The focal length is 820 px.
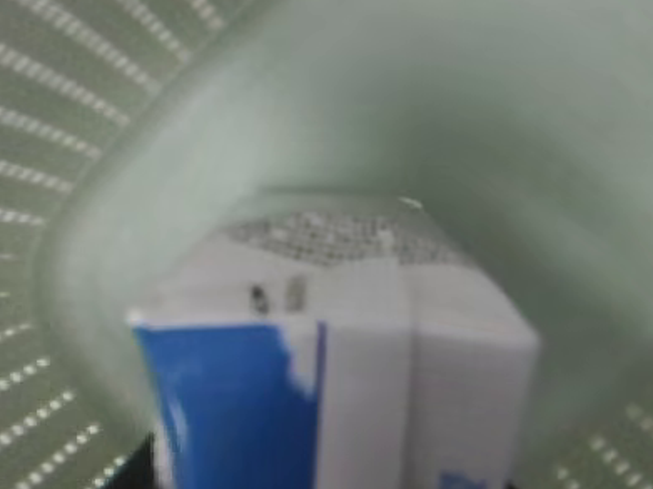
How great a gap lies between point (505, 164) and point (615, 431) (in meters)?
0.07

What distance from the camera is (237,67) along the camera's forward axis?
0.664 ft

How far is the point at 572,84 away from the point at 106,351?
0.434ft

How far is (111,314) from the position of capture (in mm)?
204

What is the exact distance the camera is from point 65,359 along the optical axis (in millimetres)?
203

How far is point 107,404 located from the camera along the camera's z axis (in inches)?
7.99

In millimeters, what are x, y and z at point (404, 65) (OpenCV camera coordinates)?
(19, -44, 203)

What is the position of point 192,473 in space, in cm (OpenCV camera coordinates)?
(-1.4, 2.3, 8.2)

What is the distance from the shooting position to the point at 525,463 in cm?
20.5

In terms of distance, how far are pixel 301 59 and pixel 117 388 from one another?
9.4 cm

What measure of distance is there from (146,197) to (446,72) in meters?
0.08

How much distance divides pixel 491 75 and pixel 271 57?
5.4cm

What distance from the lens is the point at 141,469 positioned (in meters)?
0.10

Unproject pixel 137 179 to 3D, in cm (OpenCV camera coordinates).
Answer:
(-4.7, -1.6, 20.3)

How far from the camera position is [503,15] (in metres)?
0.20

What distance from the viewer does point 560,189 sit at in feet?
0.67

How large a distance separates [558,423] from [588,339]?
0.072ft

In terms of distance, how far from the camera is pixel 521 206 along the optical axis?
0.20 meters
